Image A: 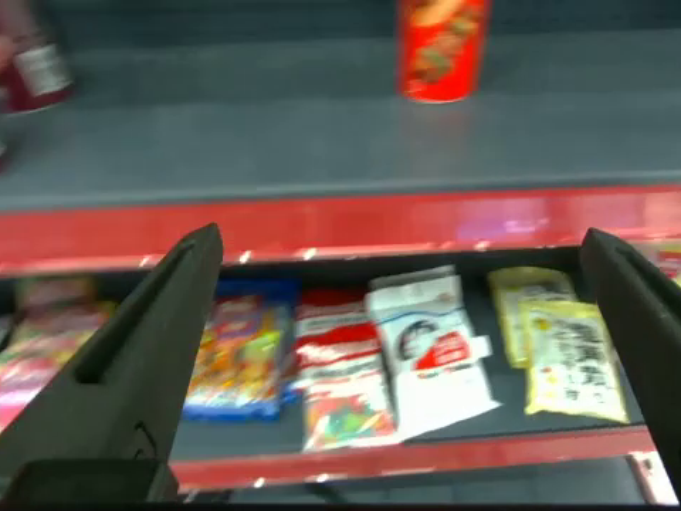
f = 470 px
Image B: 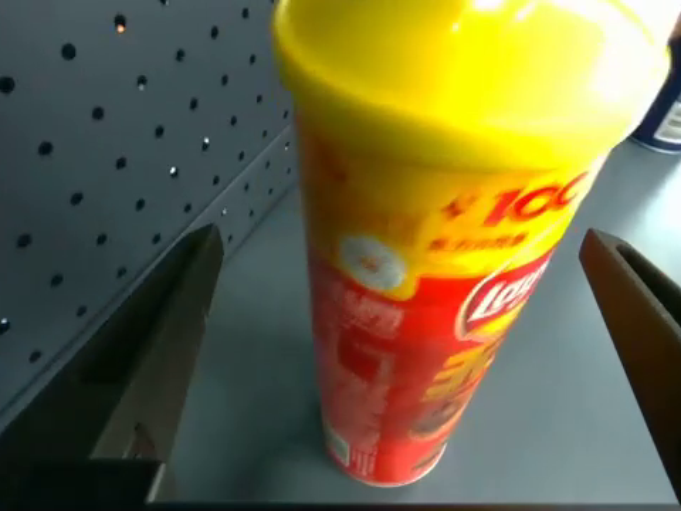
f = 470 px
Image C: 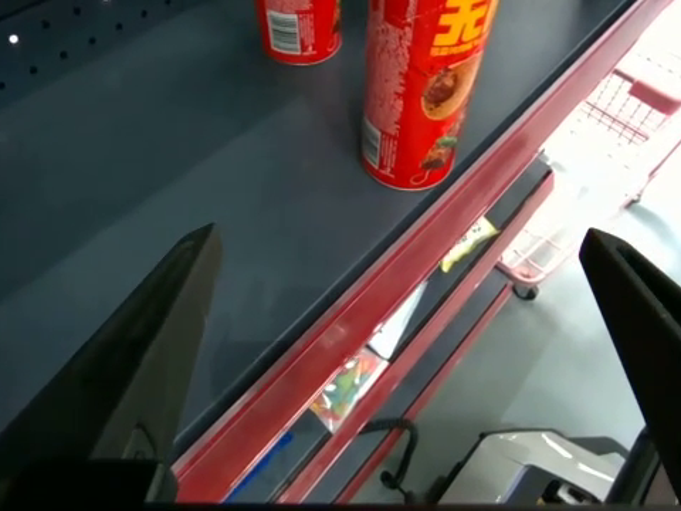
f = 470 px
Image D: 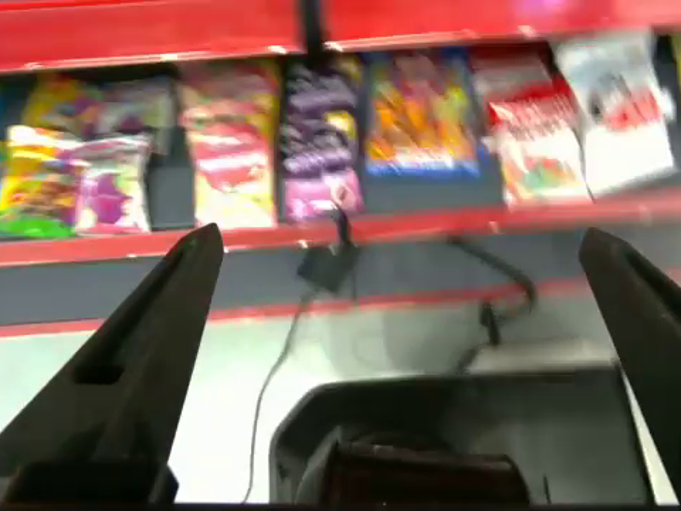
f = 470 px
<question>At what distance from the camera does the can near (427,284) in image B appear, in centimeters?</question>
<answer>10.5 centimeters.</answer>
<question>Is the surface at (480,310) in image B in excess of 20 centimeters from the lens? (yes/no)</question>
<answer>No.</answer>
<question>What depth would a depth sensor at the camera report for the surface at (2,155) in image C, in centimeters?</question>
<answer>35.0 centimeters.</answer>
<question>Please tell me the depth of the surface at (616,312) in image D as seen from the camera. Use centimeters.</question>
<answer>10.6 centimeters.</answer>
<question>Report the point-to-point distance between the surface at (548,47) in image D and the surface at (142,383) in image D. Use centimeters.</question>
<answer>79.8 centimeters.</answer>
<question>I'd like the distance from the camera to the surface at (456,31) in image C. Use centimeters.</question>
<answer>23.7 centimeters.</answer>
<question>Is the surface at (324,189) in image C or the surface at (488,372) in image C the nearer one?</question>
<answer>The surface at (324,189) in image C.</answer>
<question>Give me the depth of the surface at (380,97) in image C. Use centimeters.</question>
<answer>28.4 centimeters.</answer>
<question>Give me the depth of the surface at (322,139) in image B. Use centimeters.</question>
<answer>8.8 centimeters.</answer>
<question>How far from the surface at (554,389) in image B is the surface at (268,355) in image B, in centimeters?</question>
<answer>16.5 centimeters.</answer>
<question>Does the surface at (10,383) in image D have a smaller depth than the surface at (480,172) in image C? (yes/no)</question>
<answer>No.</answer>
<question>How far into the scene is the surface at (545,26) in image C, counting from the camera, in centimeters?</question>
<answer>42.3 centimeters.</answer>
